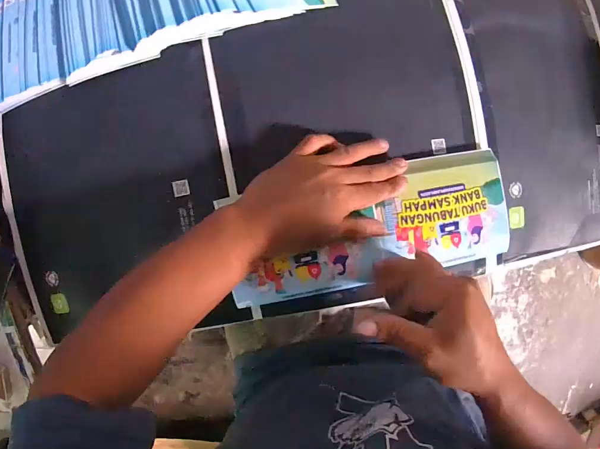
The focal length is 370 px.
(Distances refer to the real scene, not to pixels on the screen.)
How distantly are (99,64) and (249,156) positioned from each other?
0.630 feet

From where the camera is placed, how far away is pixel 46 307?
0.369m

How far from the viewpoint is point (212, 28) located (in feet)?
1.127

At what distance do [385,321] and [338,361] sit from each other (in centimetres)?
18.6

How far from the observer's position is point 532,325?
4.246 ft

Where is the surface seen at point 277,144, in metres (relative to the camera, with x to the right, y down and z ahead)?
(-0.022, -0.082, 0.371)

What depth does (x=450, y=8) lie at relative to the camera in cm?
35.1

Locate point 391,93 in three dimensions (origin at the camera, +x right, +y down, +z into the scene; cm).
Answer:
(10.0, -14.2, 36.9)

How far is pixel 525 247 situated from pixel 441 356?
25.7 centimetres

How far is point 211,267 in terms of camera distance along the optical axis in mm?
281

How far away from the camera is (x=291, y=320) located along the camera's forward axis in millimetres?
435

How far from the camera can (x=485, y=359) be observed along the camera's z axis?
23.2 centimetres

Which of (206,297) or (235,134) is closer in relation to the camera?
(206,297)

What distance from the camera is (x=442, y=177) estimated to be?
363mm

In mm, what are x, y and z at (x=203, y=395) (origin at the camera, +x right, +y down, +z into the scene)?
(-355, 639, 1236)

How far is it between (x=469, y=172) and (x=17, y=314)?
0.546m

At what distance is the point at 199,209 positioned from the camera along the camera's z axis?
370 millimetres

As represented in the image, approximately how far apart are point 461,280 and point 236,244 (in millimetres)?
181

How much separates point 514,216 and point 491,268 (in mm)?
70
